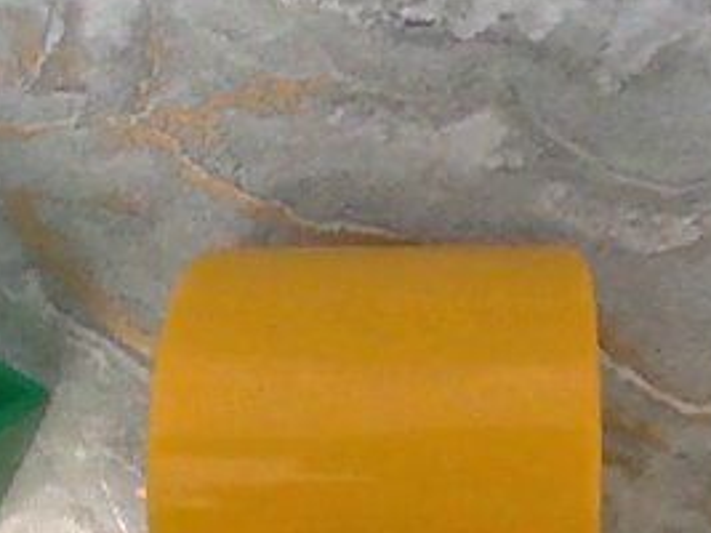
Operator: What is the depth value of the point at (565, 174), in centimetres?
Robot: 8.7 cm
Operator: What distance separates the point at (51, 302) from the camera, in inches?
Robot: 3.8 in
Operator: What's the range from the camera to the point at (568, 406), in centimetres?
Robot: 7.0 cm
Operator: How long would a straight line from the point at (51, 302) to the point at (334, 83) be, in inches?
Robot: 1.3 in
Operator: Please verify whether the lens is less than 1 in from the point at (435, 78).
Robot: no
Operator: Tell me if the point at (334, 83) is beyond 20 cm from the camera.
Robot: no
